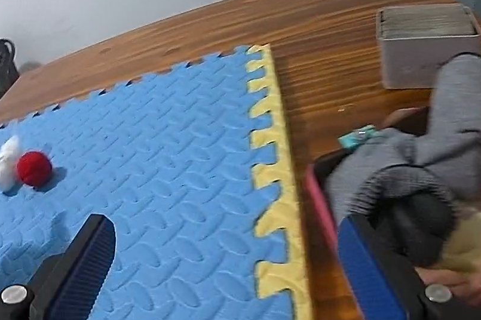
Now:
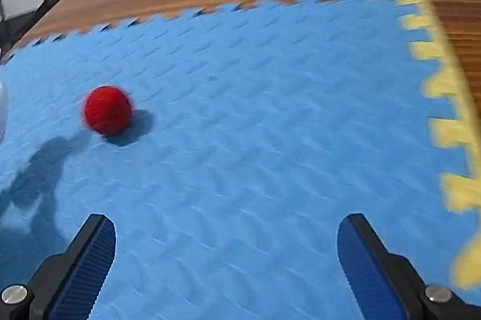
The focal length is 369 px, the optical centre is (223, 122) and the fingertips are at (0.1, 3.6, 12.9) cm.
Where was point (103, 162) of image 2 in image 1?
[33, 203]
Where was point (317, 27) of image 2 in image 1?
[181, 86]
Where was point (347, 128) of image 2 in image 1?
[187, 150]
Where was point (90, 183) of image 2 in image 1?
[25, 218]
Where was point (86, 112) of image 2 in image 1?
[19, 169]
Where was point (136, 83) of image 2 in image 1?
[56, 150]
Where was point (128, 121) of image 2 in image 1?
[49, 175]
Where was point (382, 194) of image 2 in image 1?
[204, 187]
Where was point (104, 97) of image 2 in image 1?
[32, 158]
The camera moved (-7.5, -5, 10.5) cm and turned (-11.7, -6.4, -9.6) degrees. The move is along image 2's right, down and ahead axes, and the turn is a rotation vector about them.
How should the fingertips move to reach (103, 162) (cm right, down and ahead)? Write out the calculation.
Same point in image 1: (33, 203)
Lens distortion: too large to triangulate
Estimated depth ≈ 27.4 cm
Right of the camera ≈ -9.3 cm
Down from the camera ≈ 3.1 cm
From the fingertips = (right, down, depth) - fingertips = (-9.3, 3.1, 27.4) - (0.1, 3.6, 12.9) = (-9.4, -0.5, 14.5) cm
Between the fingers? no
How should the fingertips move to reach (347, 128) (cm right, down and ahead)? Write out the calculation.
Same point in image 1: (187, 150)
Lens distortion: small
Without the rotation = (187, 150) rotated by (11.7, 6.4, 9.6) degrees = (230, 72)
Parallax in x = 230 - 347 = -117 px
Pixels from centre = 230 - 223 = 7 px
Depth = (focal length · move right - pixels from centre · move ahead) / parallax = (369 · (-7.5) - 7 · 10.5) / (-117) = (-2767.5 - 73.5) / (-117) = -2841 / (-117) = 24.3 cm
Right of the camera ≈ 8.5 cm
Down from the camera ≈ 0.4 cm
From the fingertips = (right, down, depth) - fingertips = (8.5, 0.4, 24.3) - (0.1, 3.6, 12.9) = (8.4, -3.2, 11.4) cm
Between the fingers? no
